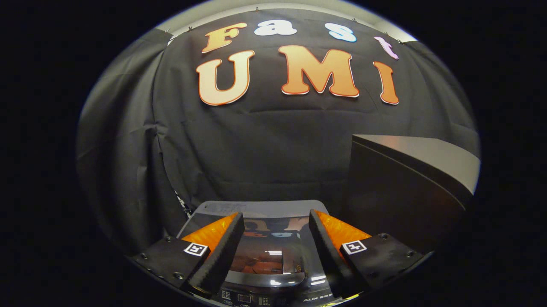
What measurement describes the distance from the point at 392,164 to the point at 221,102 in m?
0.71

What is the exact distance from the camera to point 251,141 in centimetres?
65.7

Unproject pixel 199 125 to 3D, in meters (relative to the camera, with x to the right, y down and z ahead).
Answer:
(-0.422, -0.205, 0.654)

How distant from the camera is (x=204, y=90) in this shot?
1.889 ft

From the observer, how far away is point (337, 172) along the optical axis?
26.87 inches

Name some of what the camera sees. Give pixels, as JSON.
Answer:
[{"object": "washing machine", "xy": [273, 256]}, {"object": "dark cabinet", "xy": [410, 179]}]

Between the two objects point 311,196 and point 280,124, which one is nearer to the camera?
point 280,124

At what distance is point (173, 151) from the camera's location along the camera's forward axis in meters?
0.65

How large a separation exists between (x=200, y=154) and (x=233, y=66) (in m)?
0.57

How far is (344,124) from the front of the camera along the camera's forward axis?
597 millimetres

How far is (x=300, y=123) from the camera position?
61.1 cm

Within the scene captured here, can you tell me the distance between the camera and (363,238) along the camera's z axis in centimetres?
7.6

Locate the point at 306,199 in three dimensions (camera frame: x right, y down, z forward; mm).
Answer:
(165, 265, 754)

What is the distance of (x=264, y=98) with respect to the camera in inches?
22.82

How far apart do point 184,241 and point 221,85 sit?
0.73 metres

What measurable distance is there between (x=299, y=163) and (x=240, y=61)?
2.177 ft

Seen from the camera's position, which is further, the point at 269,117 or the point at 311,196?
the point at 311,196

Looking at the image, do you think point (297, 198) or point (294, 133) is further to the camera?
point (297, 198)
